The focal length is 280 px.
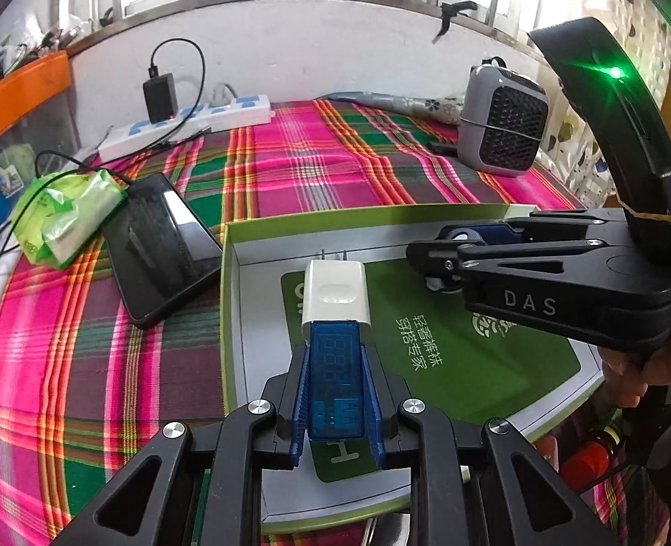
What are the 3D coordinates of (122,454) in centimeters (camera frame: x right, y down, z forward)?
(-10.7, 9.0, 8.8)

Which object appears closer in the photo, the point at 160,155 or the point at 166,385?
the point at 166,385

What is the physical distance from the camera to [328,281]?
14.1 cm

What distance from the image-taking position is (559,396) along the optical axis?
0.398 ft

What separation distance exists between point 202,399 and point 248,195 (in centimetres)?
15.9

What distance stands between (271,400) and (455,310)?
122 mm

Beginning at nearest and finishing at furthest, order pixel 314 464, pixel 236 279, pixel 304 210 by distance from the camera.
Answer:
1. pixel 314 464
2. pixel 236 279
3. pixel 304 210

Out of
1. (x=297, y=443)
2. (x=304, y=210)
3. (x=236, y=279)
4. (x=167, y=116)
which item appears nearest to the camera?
(x=297, y=443)

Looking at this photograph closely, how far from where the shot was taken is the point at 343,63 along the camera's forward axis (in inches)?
15.21

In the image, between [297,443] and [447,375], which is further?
[447,375]

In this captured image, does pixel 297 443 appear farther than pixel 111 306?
No

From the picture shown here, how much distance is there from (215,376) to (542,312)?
5.54 inches

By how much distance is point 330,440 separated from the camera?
9.4 cm

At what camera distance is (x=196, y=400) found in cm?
11.5

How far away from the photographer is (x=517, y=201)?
0.26 meters

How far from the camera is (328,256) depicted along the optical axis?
17.7cm

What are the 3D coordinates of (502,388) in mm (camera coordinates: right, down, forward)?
(93, 64, 127)

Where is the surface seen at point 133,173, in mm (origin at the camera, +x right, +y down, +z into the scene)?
(-230, -115, 248)

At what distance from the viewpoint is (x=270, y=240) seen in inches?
6.28

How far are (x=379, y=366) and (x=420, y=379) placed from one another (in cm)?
4.6

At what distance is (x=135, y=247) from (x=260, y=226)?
0.10m

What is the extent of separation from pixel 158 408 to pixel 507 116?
0.38 meters

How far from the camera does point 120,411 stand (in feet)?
0.34
